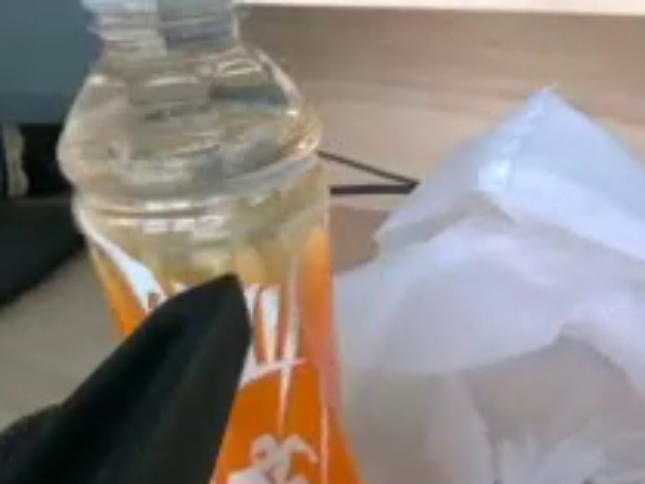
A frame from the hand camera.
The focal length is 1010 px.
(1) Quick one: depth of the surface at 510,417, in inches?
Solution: 15.9 inches or so.
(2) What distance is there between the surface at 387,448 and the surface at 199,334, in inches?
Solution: About 11.6 inches, straight-line.
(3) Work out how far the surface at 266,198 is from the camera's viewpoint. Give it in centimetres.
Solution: I'd estimate 27.8 centimetres.
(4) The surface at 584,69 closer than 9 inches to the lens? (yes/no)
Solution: no
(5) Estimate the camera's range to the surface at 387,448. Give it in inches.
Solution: Close to 15.6 inches.
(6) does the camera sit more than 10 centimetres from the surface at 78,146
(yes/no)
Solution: yes
